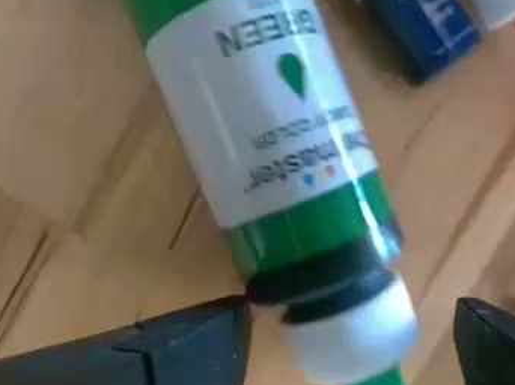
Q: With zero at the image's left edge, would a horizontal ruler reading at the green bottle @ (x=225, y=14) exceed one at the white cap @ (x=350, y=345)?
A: No.
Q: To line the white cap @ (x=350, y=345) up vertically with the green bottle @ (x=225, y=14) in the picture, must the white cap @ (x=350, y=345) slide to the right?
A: No.
